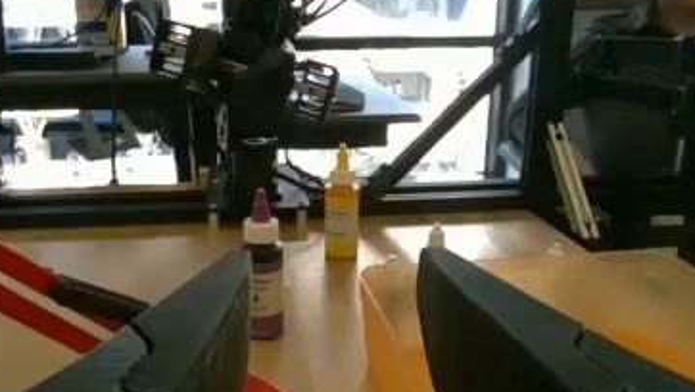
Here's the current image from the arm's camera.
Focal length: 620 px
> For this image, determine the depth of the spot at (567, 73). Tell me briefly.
Roughly 837 mm.
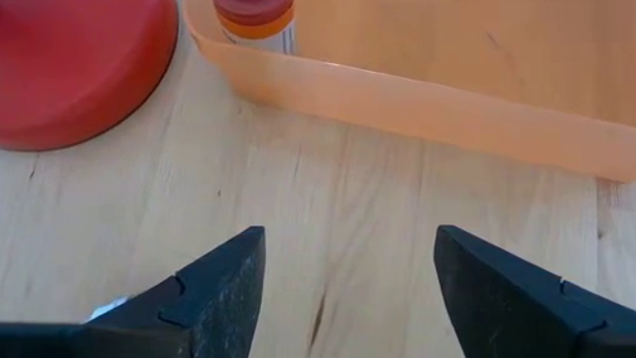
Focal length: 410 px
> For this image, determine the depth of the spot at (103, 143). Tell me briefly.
Roughly 216 mm.
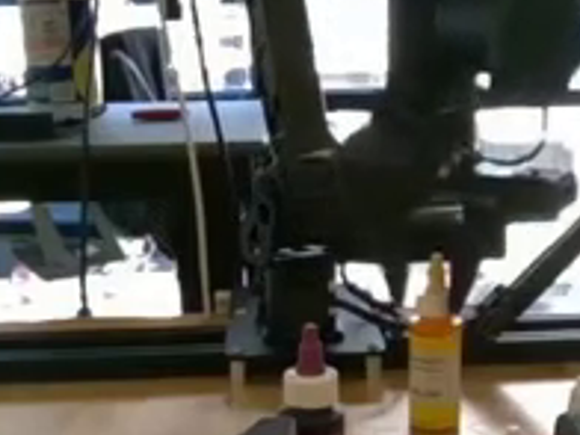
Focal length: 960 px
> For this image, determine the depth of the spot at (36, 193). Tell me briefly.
Roughly 1183 mm.
